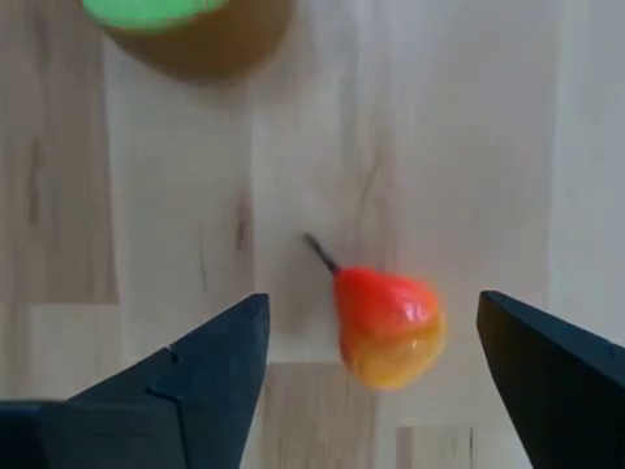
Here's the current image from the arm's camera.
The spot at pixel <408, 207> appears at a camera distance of 126 mm.
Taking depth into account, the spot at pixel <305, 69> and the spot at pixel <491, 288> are 87 mm apart.
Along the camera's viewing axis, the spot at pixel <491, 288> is 126 mm out.
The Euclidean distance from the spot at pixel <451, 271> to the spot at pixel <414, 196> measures 26 mm.
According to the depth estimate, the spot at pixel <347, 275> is 122 mm from the camera.
